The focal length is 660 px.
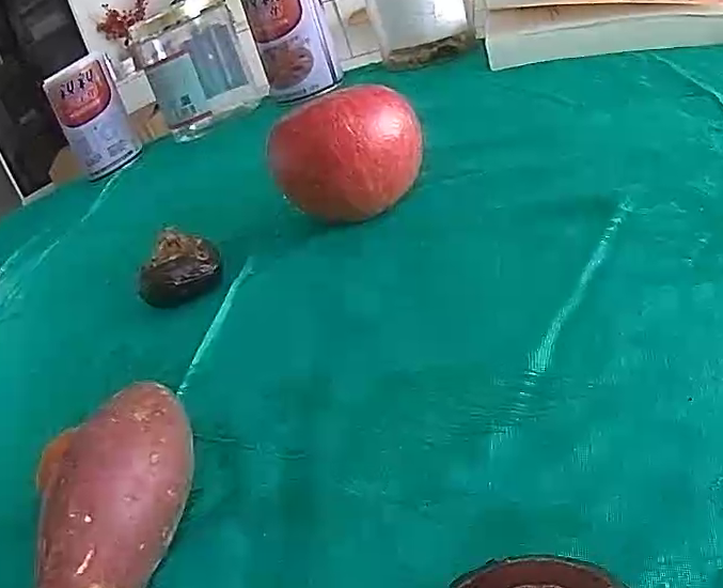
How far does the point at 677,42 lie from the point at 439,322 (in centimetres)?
34.1

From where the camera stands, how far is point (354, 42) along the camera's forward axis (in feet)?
8.985

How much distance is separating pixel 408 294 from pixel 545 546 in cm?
12.0

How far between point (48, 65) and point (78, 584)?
11.590ft

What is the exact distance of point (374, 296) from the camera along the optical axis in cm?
24.4

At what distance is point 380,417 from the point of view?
0.614ft

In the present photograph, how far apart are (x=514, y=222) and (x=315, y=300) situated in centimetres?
8.3

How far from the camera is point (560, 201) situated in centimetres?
26.0

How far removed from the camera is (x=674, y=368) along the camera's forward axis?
0.163m

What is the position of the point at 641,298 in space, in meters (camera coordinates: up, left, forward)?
(0.001, -0.086, 0.191)

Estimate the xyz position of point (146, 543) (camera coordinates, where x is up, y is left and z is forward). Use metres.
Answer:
(-0.061, 0.059, 0.159)

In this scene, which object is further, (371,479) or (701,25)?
(701,25)

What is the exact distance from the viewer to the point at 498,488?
0.151 m

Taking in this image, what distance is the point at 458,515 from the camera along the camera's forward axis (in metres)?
0.149

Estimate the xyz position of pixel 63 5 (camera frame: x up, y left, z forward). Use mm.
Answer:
(1493, 1531, 2820)

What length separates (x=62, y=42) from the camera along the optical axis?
2931 millimetres

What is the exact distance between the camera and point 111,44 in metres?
2.960

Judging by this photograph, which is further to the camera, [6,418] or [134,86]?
[134,86]

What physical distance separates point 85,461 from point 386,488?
0.271ft

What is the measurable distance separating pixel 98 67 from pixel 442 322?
20.51 inches

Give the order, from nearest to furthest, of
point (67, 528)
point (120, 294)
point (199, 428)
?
point (67, 528) → point (199, 428) → point (120, 294)

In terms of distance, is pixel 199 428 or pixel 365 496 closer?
pixel 365 496

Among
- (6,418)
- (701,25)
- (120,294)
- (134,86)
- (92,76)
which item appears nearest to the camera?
(6,418)
